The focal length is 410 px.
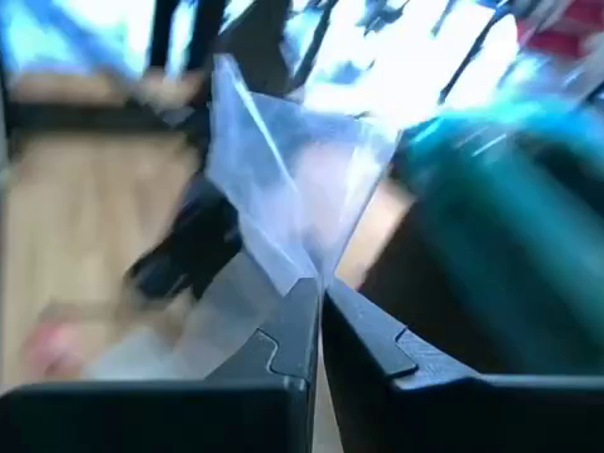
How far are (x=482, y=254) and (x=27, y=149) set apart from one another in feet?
1.861

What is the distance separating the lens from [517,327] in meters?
0.244

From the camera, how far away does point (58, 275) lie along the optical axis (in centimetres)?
42.9

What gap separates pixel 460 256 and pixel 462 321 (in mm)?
55

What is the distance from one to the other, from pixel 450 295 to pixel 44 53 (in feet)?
2.450

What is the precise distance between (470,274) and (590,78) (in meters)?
4.149

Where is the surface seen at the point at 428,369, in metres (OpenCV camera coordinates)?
(0.019, 0.021, 0.061)

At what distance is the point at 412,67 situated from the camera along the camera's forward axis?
11.597ft

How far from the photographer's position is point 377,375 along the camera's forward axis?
0.205 feet

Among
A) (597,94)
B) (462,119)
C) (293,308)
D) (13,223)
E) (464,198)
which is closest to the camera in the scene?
(293,308)

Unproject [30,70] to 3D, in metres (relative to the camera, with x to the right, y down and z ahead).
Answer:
(-0.439, -0.253, 0.639)

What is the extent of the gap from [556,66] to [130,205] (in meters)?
4.245

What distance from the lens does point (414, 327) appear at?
35.7 cm

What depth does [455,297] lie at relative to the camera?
0.307 meters

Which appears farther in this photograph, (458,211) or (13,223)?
(13,223)

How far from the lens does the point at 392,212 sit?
0.707m

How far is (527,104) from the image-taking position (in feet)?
1.275

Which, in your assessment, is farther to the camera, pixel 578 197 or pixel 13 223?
pixel 13 223

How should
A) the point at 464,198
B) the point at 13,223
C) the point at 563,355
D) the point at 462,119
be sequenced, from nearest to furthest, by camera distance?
the point at 563,355 < the point at 464,198 < the point at 462,119 < the point at 13,223

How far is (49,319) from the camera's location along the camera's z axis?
15.60 inches

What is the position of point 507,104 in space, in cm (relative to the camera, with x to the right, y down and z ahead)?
(18.7, -11.1, 38.0)

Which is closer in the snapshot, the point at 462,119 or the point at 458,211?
the point at 458,211

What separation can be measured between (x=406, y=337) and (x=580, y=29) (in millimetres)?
4459
